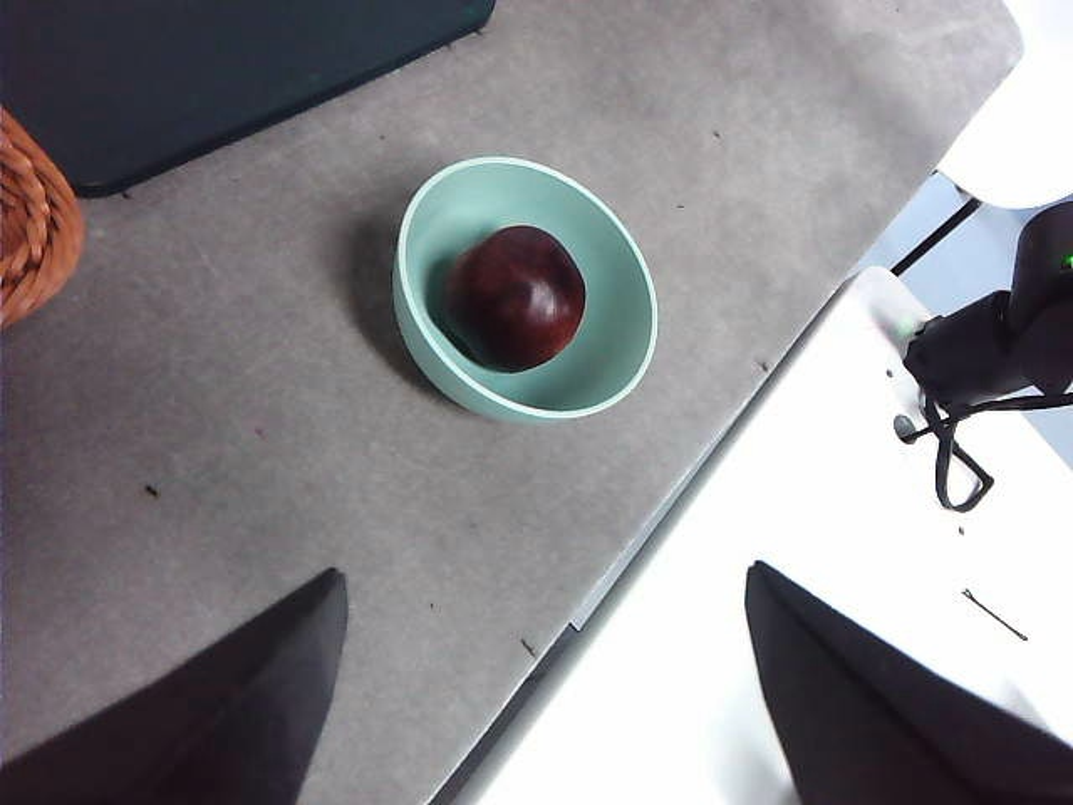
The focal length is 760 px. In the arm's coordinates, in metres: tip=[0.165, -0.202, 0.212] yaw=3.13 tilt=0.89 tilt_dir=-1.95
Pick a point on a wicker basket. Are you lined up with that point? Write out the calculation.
Wicker basket: pixel (42, 230)
Where the gripper would land, going straight down: (340, 694)
Error right in the picture ~ -0.115 m
Error up in the picture ~ 0.120 m
Picture right, in the arm's axes = (cos(yaw), sin(yaw)) = (cos(3.13), sin(3.13)) = (-1.000, 0.012)
Picture up, in the arm's axes = (-sin(yaw), cos(yaw)) = (-0.012, -1.000)
Move = error right * picture right + error up * picture up = -0.115 * (-1.000, 0.012) + 0.120 * (-0.012, -1.000) = (0.114, -0.121) m
Target = tip + move = (0.165, -0.202) + (0.114, -0.121) = (0.279, -0.323) m
Length of the move = sqrt(0.114**2 + (-0.121)**2) = 0.166 m
Lined up (within 0.02 m)? 0.166 >= 0.02, so no
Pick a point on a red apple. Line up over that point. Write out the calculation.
Red apple: pixel (515, 289)
Where the gripper would land, going straight down: (340, 694)
Error right in the picture ~ 0.041 m
Error up in the picture ~ 0.150 m
Picture right, in the arm's axes = (cos(yaw), sin(yaw)) = (cos(3.13), sin(3.13)) = (-1.000, 0.012)
Picture up, in the arm's axes = (-sin(yaw), cos(yaw)) = (-0.012, -1.000)
Move = error right * picture right + error up * picture up = 0.041 * (-1.000, 0.012) + 0.150 * (-0.012, -1.000) = (-0.043, -0.150) m
Target = tip + move = (0.165, -0.202) + (-0.043, -0.150) = (0.122, -0.352) m
Length of the move = sqrt((-0.043)**2 + (-0.150)**2) = 0.156 m
Already lined up (within 0.02 m)? 0.156 >= 0.02, so no
